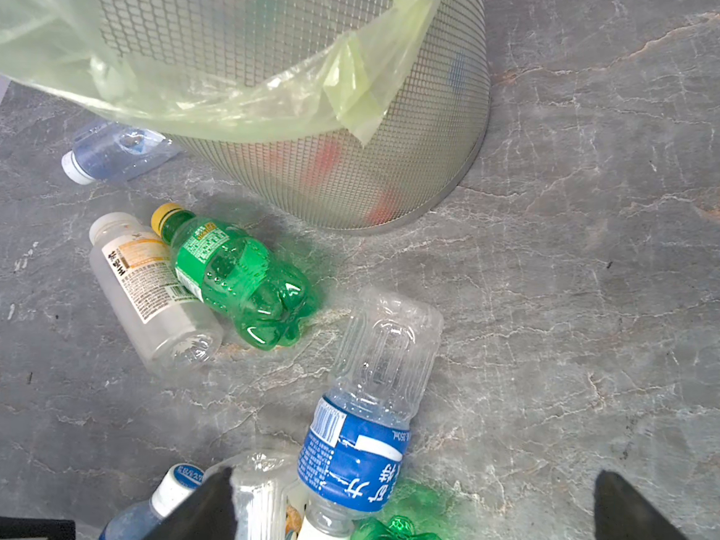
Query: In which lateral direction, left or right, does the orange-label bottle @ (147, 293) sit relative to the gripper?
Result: Left
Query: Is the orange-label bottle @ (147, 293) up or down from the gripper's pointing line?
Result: Down
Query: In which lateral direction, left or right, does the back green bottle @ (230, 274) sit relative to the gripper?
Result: Left
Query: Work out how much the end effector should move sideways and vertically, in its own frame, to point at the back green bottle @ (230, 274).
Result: Left: 129 mm, down: 58 mm
